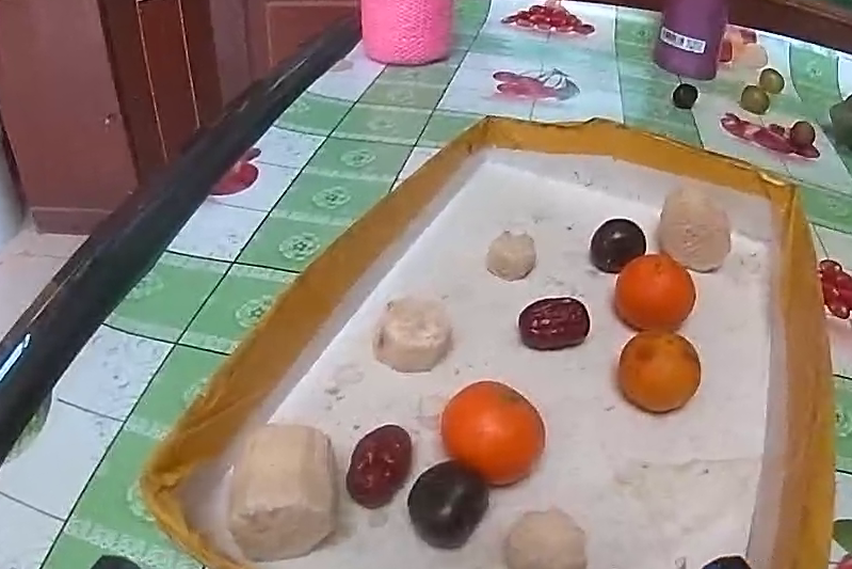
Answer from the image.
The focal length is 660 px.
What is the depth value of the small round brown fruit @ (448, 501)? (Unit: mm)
197

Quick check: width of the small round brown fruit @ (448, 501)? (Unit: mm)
24

